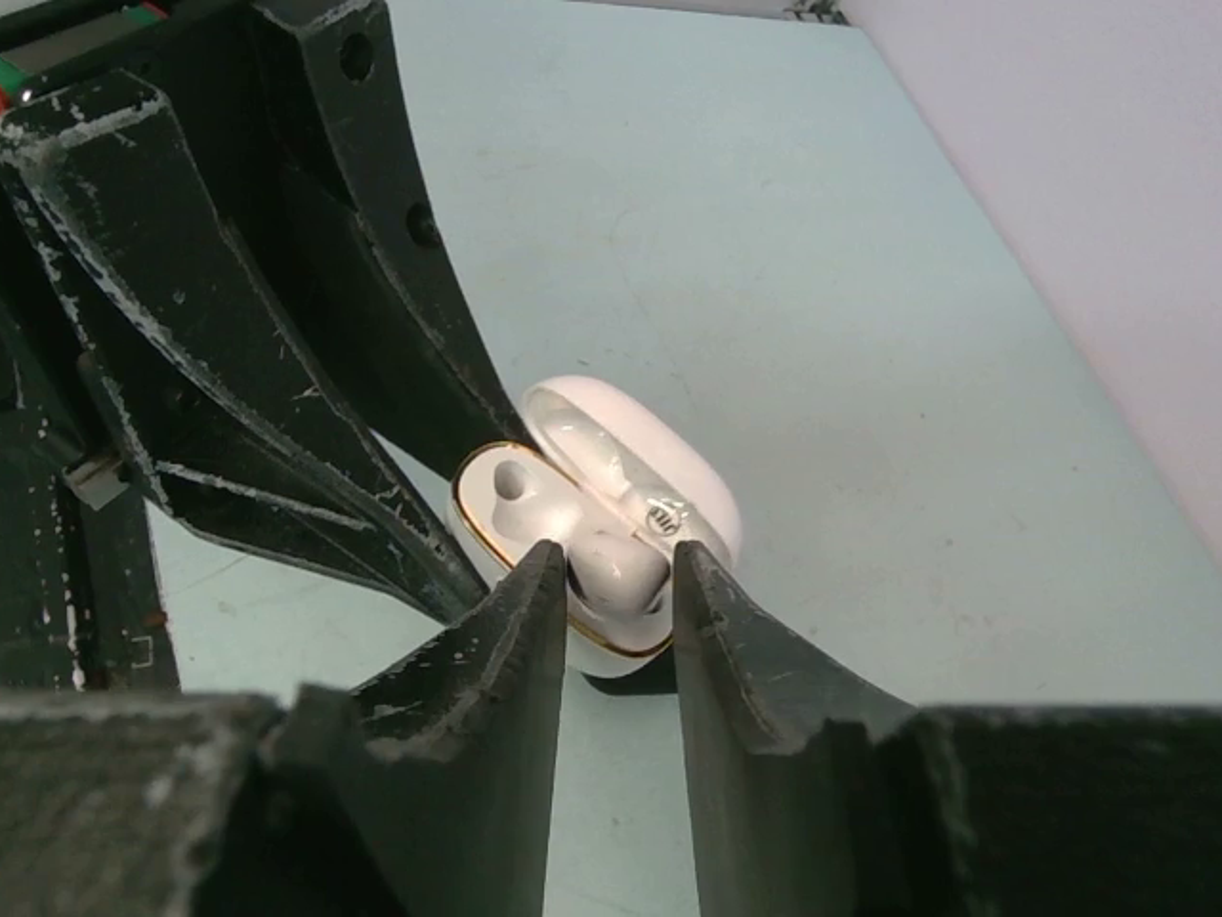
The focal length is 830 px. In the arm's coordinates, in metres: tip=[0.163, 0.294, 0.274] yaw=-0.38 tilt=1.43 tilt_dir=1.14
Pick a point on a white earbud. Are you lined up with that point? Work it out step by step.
White earbud: pixel (615, 564)
Where the gripper would land if lowered straight down: (608, 566)
Offset right in the image ≈ 0.001 m
Offset up in the image ≈ 0.000 m
Image right, in the arm's axes = (cos(yaw), sin(yaw)) = (cos(-0.38), sin(-0.38)) = (0.929, -0.371)
Image up, in the arm's axes = (-sin(yaw), cos(yaw)) = (0.371, 0.929)
Move = offset right × image right + offset up × image up = 0.001 × (0.929, -0.371) + 0.000 × (0.371, 0.929) = (0.001, 0.000) m
Goal = tip + move = (0.163, 0.294) + (0.001, 0.000) = (0.164, 0.294) m
Distance to move = √(0.001² + 0.000²) = 0.001 m
Lined up (within 0.02 m)? 0.001 < 0.02, so yes
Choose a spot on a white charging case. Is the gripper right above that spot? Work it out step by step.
White charging case: pixel (615, 476)
Where the gripper would land if lowered straight down: (608, 566)
Offset right in the image ≈ 0.000 m
Offset up in the image ≈ 0.018 m
Image right, in the arm's axes = (cos(yaw), sin(yaw)) = (cos(-0.38), sin(-0.38)) = (0.929, -0.371)
Image up, in the arm's axes = (-sin(yaw), cos(yaw)) = (0.371, 0.929)
Move = offset right × image right + offset up × image up = 0.000 × (0.929, -0.371) + 0.018 × (0.371, 0.929) = (0.007, 0.017) m
Goal = tip + move = (0.163, 0.294) + (0.007, 0.017) = (0.170, 0.311) m
Distance to move = √(0.007² + 0.017²) = 0.018 m
Lined up (within 0.02 m)? 0.018 < 0.02, so yes
